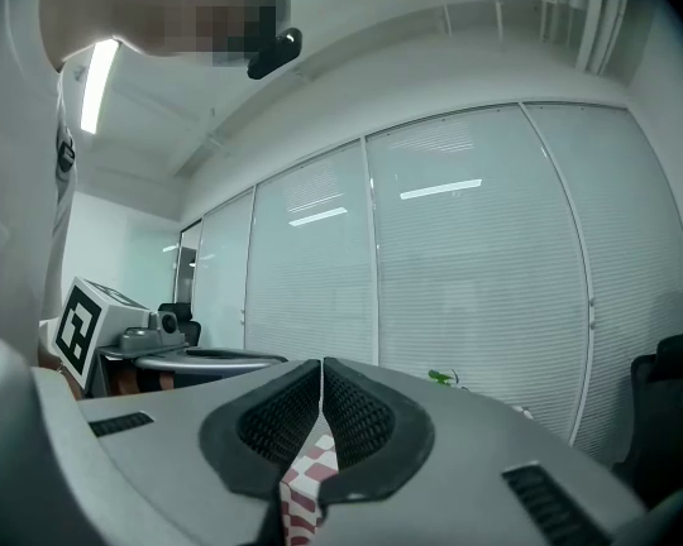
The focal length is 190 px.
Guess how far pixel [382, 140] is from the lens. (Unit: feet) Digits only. 3.6
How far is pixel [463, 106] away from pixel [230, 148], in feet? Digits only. 8.3
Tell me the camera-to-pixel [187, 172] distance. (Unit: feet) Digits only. 8.0
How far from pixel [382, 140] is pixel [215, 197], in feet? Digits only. 6.4
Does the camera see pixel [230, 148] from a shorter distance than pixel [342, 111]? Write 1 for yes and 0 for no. 0
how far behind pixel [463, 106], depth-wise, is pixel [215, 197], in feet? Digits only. 3.5
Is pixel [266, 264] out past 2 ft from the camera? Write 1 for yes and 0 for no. 1
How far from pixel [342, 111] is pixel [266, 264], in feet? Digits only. 4.5
